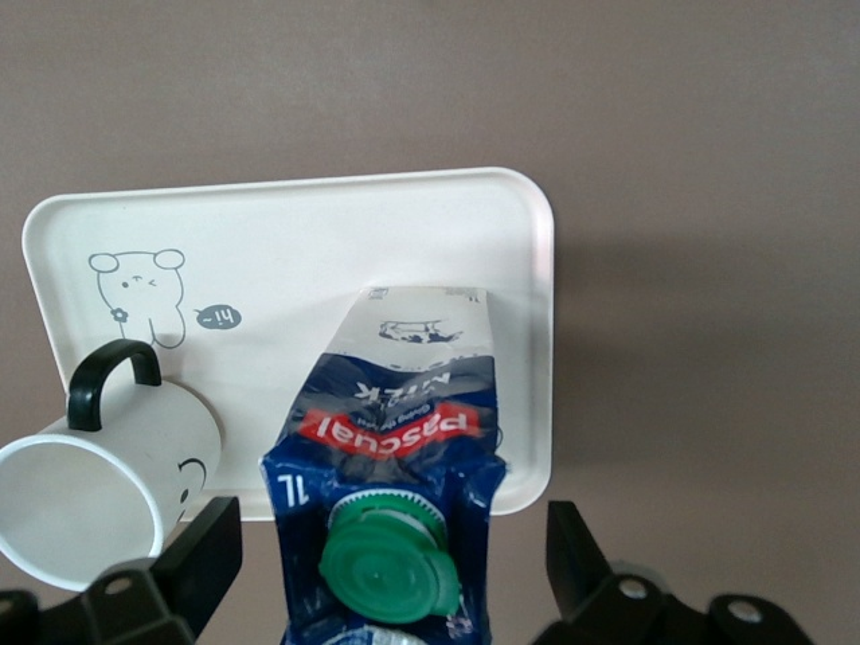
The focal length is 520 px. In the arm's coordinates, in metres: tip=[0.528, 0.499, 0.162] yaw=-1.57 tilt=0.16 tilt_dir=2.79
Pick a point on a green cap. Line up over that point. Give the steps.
Green cap: at (386, 565)
Where the gripper would land: (399, 513)
Gap right in the picture ≈ 0.001 m
Gap up in the picture ≈ 0.013 m (as if seen from straight overhead; perspective puts the point's pixel below the landing spot)
Picture right, in the arm's axes = (cos(yaw), sin(yaw)) = (cos(-1.57), sin(-1.57)) = (0.001, -1.000)
Picture up, in the arm's axes = (-sin(yaw), cos(yaw)) = (1.000, 0.001)
Move = gap right · picture right + gap up · picture up = 0.001 · (0.001, -1.000) + 0.013 · (1.000, 0.001) = (0.013, -0.001) m
Target = tip + move = (0.528, 0.499) + (0.013, -0.001) = (0.541, 0.498) m
Distance to move = √(0.013² + (-0.001)²) = 0.013 m
Already lined up (within 0.02 m)? 0.013 < 0.02, so yes
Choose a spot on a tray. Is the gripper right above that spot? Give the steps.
Tray: at (249, 272)
Where the gripper would land: (399, 513)
Gap right in the picture ≈ -0.107 m
Gap up in the picture ≈ 0.050 m
Picture right, in the arm's axes = (cos(yaw), sin(yaw)) = (cos(-1.57), sin(-1.57)) = (0.001, -1.000)
Picture up, in the arm's axes = (-sin(yaw), cos(yaw)) = (1.000, 0.001)
Move = gap right · picture right + gap up · picture up = -0.107 · (0.001, -1.000) + 0.050 · (1.000, 0.001) = (0.050, 0.107) m
Target = tip + move = (0.528, 0.499) + (0.050, 0.107) = (0.578, 0.606) m
Distance to move = √(0.050² + 0.107²) = 0.118 m
Lined up (within 0.02 m)? 0.118 ≥ 0.02, so no
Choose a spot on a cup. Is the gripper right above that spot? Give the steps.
Cup: at (94, 496)
Where the gripper would land: (399, 513)
Gap right in the picture ≈ -0.207 m
Gap up in the picture ≈ -0.085 m (as if seen from straight overhead; perspective puts the point's pixel above the landing spot)
Picture right, in the arm's axes = (cos(yaw), sin(yaw)) = (cos(-1.57), sin(-1.57)) = (0.001, -1.000)
Picture up, in the arm's axes = (-sin(yaw), cos(yaw)) = (1.000, 0.001)
Move = gap right · picture right + gap up · picture up = -0.207 · (0.001, -1.000) + (-0.085) · (1.000, 0.001) = (-0.085, 0.207) m
Target = tip + move = (0.528, 0.499) + (-0.085, 0.207) = (0.443, 0.706) m
Distance to move = √((-0.085)² + 0.207²) = 0.224 m
Lined up (within 0.02 m)? 0.224 ≥ 0.02, so no
